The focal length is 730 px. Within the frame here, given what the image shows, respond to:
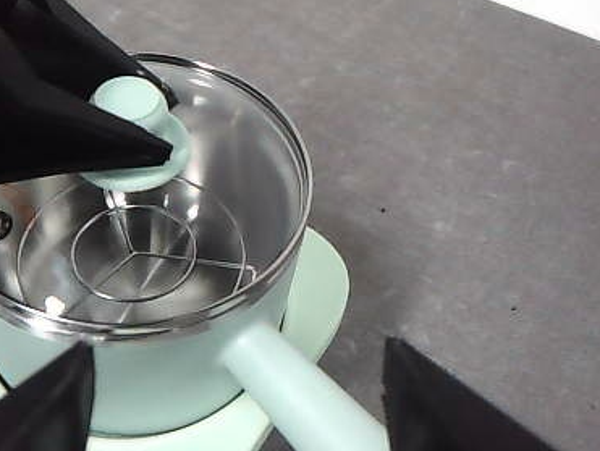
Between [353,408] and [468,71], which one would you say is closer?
[353,408]

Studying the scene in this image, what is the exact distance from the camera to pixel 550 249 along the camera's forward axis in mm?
509

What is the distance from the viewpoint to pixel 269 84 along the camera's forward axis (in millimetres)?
581

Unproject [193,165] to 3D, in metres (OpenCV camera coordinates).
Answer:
(-0.055, -0.031, 0.373)

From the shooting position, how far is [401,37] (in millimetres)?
643

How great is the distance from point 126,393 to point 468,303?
0.811 ft

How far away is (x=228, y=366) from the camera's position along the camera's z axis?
0.300 meters

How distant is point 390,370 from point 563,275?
406 mm

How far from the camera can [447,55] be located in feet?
2.084

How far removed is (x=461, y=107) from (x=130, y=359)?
0.398 meters

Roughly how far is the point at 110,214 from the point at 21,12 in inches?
4.61

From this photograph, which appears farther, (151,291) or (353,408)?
(151,291)

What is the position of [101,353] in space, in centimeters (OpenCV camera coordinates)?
(-7.5, 4.8, 27.1)

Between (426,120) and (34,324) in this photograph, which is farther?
(426,120)

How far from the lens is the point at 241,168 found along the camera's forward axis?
35.9 centimetres

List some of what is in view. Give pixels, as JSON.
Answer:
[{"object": "wire rack", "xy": [135, 257]}]

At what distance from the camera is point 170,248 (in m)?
0.354

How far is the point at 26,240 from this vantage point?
1.096 feet
